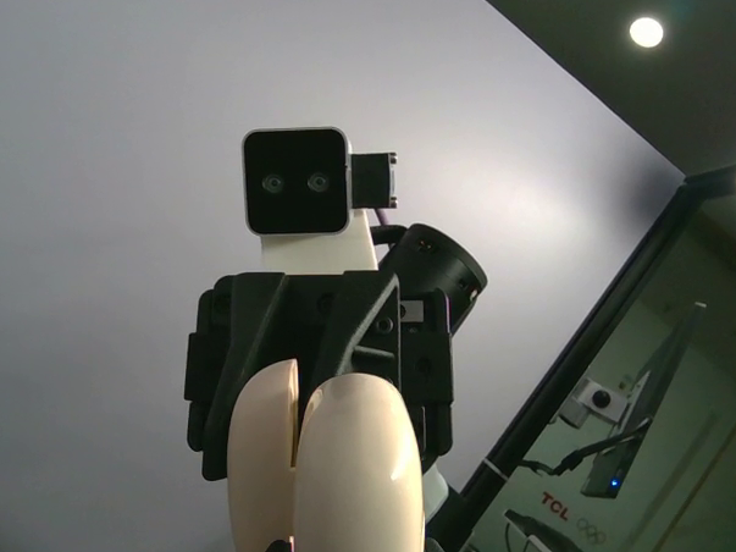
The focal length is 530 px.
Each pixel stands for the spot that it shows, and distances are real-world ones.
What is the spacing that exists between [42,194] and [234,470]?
2.139 ft

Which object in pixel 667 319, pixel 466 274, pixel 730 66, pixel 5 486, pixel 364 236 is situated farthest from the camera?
pixel 667 319

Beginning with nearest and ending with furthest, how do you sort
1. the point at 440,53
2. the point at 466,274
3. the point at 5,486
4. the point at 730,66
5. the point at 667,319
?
1. the point at 466,274
2. the point at 5,486
3. the point at 440,53
4. the point at 730,66
5. the point at 667,319

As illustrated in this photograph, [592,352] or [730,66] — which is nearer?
[592,352]

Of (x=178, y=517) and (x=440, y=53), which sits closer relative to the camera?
(x=178, y=517)

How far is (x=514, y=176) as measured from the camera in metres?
0.740

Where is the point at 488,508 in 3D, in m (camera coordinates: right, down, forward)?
(0.159, 0.306, 0.697)

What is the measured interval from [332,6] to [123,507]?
2.258 ft

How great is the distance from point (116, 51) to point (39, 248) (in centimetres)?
26.2

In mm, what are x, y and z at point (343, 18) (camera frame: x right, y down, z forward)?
(-33, -344, 711)

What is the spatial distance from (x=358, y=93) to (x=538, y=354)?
1.415 feet

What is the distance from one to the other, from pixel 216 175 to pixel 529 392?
507 millimetres

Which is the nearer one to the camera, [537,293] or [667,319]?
[537,293]

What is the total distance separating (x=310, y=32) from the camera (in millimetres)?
702

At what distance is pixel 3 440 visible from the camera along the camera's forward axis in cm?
60.1

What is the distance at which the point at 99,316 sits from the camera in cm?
63.0

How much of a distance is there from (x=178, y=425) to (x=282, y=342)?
552 mm

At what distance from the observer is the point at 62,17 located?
647 millimetres

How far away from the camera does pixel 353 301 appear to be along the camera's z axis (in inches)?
6.56

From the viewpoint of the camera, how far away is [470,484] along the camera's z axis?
70.9 centimetres

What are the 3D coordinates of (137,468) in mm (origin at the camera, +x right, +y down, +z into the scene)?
(-278, 232, 629)

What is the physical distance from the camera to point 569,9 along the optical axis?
6.794ft

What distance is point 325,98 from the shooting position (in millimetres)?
699
